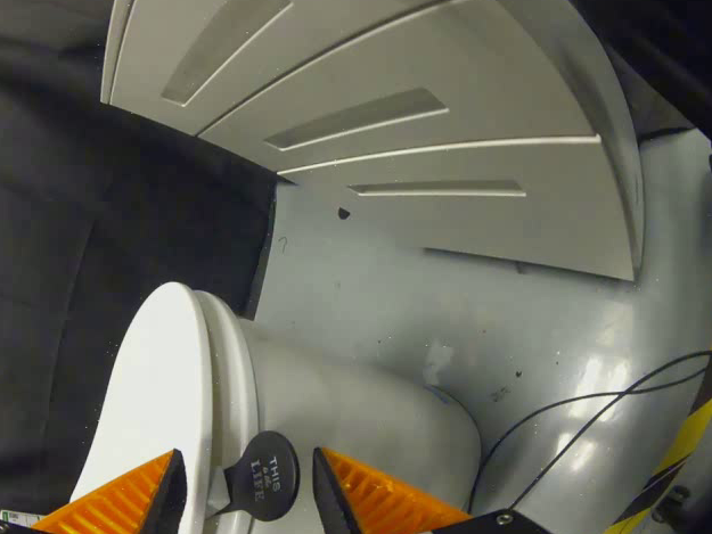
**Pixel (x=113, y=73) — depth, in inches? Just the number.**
10.2

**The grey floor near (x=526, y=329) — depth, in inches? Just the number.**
22.1

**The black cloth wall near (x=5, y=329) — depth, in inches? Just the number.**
24.9

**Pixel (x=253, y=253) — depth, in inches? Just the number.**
48.7

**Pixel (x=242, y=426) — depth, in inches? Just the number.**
6.9

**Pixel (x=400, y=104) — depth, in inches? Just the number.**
10.0

